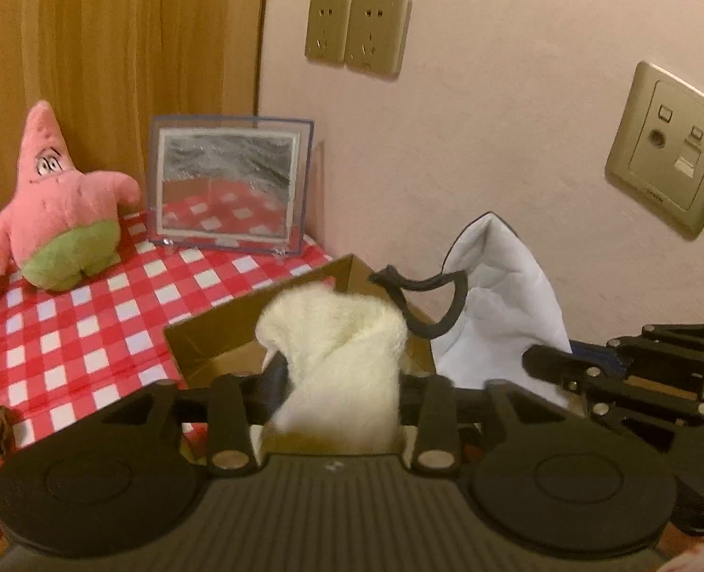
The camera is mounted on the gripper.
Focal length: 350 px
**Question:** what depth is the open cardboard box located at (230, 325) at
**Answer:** Approximately 13 in.

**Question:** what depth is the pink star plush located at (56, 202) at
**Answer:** Approximately 11 in.

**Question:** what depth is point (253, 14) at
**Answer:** Approximately 17 in.

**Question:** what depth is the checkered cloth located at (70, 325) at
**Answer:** Approximately 12 in.

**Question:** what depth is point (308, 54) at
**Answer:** Approximately 15 in.

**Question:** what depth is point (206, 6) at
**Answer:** Approximately 14 in.

